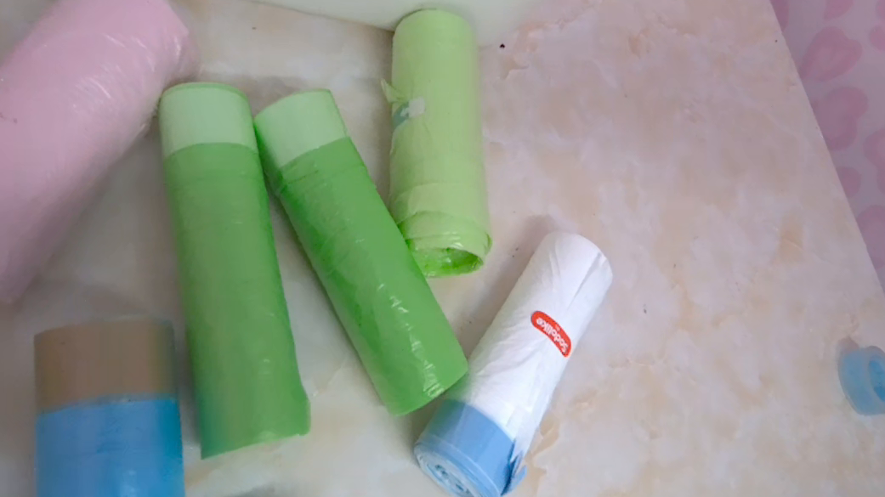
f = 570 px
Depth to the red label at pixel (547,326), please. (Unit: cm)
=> 29 centimetres
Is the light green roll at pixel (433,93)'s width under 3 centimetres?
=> no
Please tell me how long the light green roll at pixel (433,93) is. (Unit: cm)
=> 14 centimetres
